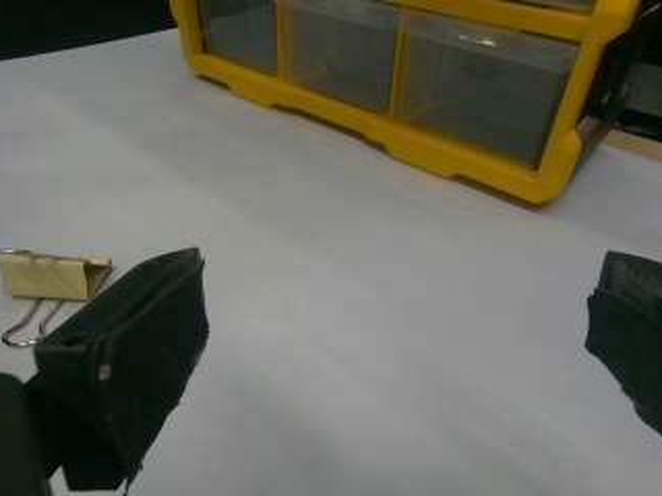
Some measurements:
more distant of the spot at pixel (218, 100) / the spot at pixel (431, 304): the spot at pixel (218, 100)
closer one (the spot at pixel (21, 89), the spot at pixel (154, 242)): the spot at pixel (154, 242)
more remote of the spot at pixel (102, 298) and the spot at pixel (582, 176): the spot at pixel (582, 176)
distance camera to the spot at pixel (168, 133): 379 mm
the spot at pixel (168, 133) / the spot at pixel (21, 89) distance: 193 mm
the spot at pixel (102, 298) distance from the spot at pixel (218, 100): 391 mm
